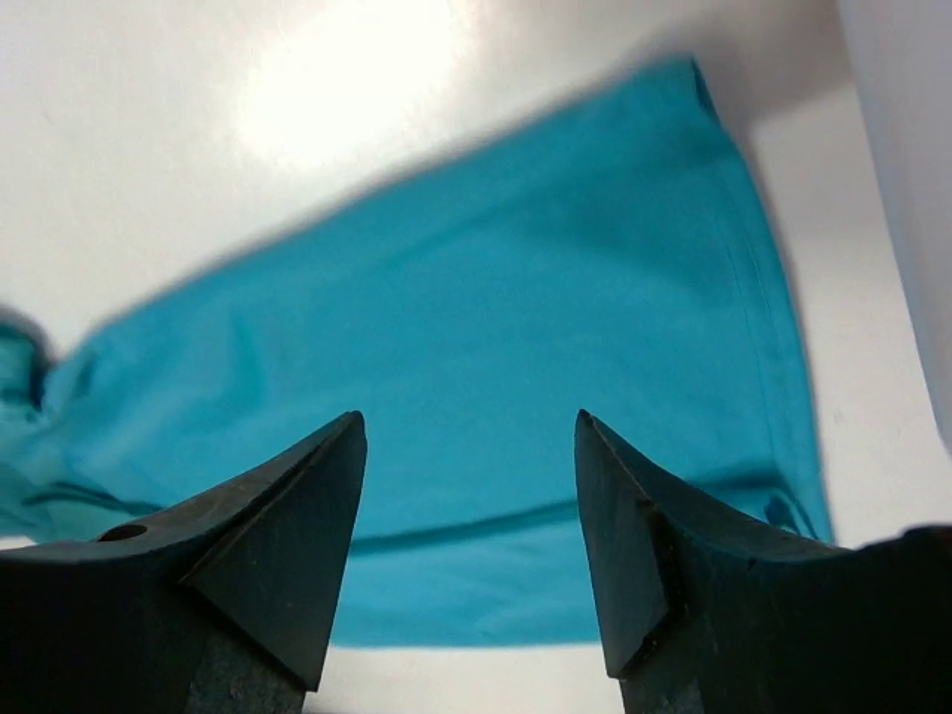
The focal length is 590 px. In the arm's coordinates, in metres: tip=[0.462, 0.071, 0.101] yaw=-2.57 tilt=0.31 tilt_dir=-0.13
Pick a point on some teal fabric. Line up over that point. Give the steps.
Teal fabric: pixel (586, 264)
Where the gripper would land: (529, 263)
Offset right in the image ≈ 0.020 m
Offset up in the image ≈ 0.001 m
Image right, in the arm's axes = (cos(yaw), sin(yaw)) = (cos(-2.57), sin(-2.57)) = (-0.841, -0.541)
Image up, in the arm's axes = (-sin(yaw), cos(yaw)) = (0.541, -0.841)
Move = offset right * image right + offset up * image up = 0.020 * (-0.841, -0.541) + 0.001 * (0.541, -0.841) = (-0.016, -0.012) m
Goal = tip + move = (0.462, 0.071) + (-0.016, -0.012) = (0.446, 0.059) m
Distance to move = sqrt((-0.016)^2 + (-0.012)^2) = 0.02000 m
Lined up already (within 0.02 m)? 0.02000 >= 0.02, so no
